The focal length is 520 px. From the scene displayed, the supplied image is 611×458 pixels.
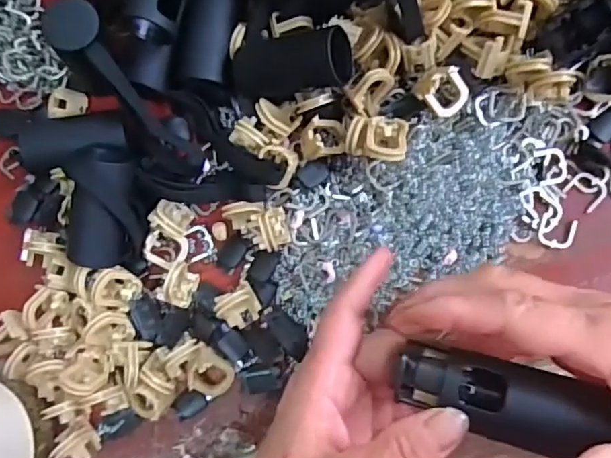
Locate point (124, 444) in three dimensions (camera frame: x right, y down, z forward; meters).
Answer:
(-0.104, 0.124, 0.298)

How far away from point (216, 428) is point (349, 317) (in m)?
0.121

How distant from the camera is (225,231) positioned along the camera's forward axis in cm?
30.5

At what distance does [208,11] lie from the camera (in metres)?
0.296

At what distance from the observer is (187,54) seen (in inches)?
11.78

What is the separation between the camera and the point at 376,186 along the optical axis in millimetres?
291

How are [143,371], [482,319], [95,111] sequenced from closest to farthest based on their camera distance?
[482,319]
[143,371]
[95,111]

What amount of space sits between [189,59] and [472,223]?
183mm

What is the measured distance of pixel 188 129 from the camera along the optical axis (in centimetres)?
31.8

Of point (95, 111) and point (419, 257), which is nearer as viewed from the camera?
point (419, 257)

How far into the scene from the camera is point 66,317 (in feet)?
0.997

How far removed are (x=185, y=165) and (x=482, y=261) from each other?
17.9cm

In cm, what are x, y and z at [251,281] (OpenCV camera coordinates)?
(-3.1, 3.0, 29.6)

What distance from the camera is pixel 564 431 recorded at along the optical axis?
7.58 inches

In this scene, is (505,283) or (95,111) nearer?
(505,283)

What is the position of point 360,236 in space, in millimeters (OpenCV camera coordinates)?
(30, 4, 292)

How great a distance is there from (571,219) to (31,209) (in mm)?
312

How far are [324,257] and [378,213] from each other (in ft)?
0.125

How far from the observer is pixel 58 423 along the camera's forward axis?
0.984 feet

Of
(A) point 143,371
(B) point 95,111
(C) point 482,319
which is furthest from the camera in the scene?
(B) point 95,111

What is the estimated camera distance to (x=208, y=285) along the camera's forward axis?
0.996 ft

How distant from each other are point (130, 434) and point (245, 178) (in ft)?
0.527
